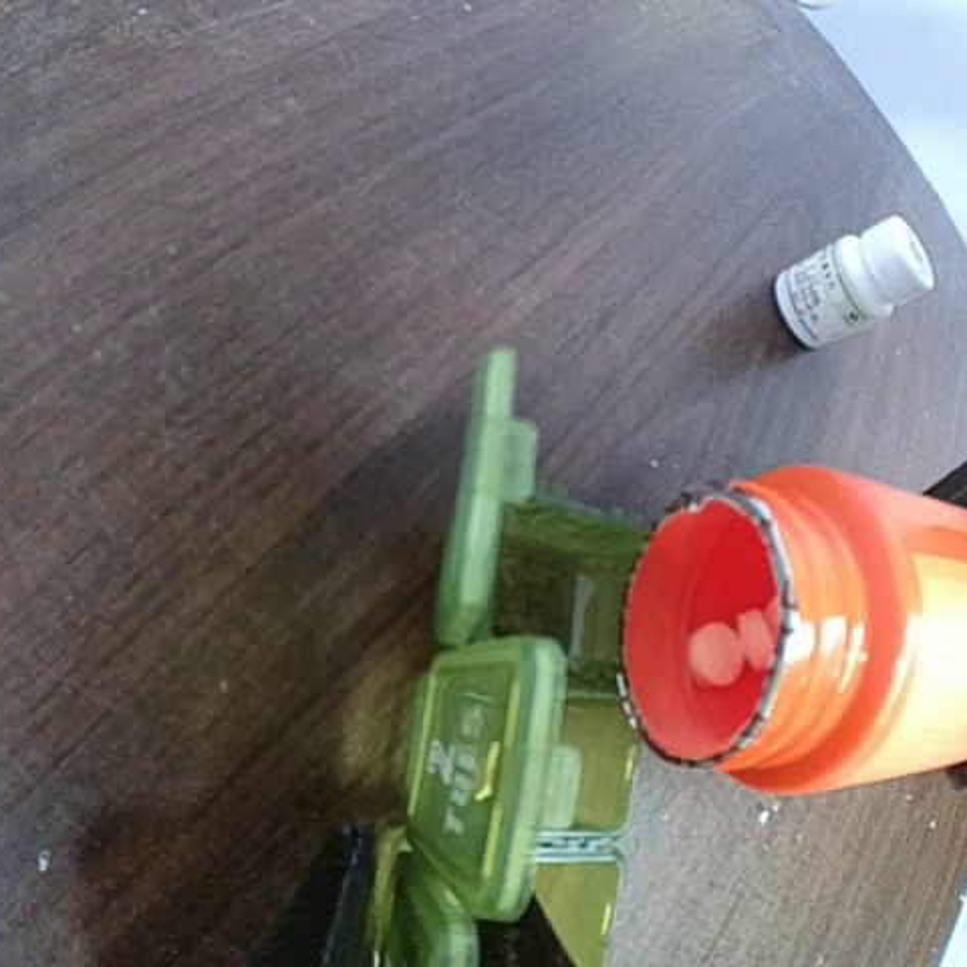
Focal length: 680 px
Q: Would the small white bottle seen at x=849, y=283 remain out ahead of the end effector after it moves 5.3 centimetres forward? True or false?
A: true
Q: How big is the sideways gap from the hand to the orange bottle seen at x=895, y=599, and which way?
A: Close to 6.3 centimetres to the right.
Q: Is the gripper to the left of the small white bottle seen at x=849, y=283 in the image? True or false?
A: true
